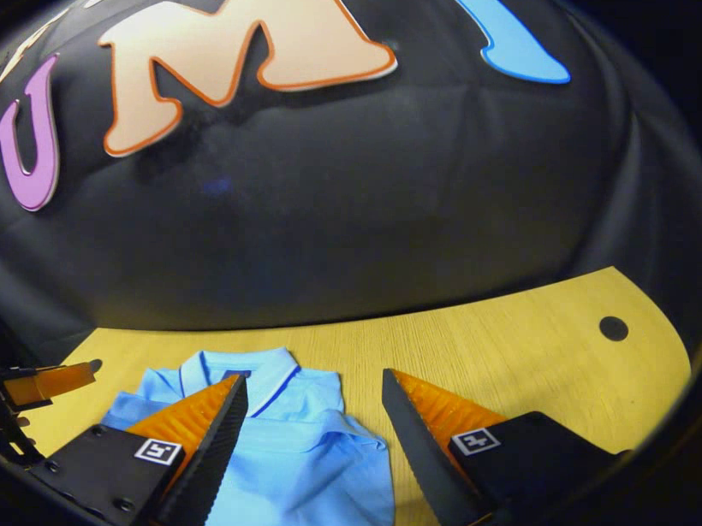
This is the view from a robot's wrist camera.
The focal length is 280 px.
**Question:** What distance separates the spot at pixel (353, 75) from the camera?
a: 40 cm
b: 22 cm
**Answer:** b

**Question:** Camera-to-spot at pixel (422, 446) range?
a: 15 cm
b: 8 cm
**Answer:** b

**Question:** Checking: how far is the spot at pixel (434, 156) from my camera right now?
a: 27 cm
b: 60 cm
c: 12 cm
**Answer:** a

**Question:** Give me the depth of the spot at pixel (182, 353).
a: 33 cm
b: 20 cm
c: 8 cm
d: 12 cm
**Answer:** a

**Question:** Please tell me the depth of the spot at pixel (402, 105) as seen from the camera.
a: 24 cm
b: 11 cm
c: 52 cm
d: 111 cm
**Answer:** a

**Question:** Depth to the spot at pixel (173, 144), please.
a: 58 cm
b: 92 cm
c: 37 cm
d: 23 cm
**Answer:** d

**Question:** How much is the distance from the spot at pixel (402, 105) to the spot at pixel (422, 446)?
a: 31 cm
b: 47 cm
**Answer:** a

